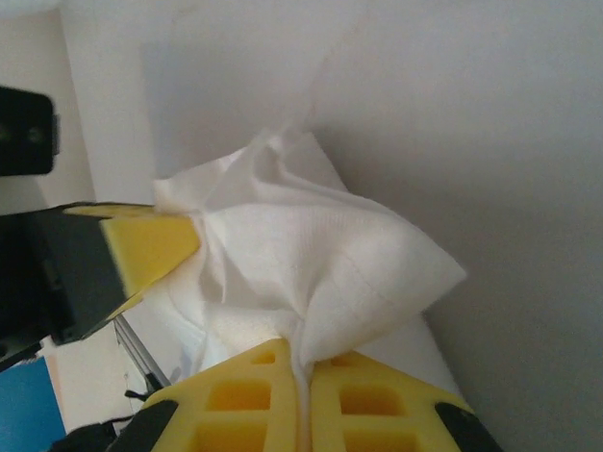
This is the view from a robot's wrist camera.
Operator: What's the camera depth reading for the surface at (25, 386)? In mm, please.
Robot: Roughly 661 mm
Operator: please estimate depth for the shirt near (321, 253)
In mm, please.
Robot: Roughly 89 mm
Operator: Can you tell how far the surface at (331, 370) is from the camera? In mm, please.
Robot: Roughly 75 mm
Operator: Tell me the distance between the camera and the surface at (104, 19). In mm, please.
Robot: Roughly 387 mm
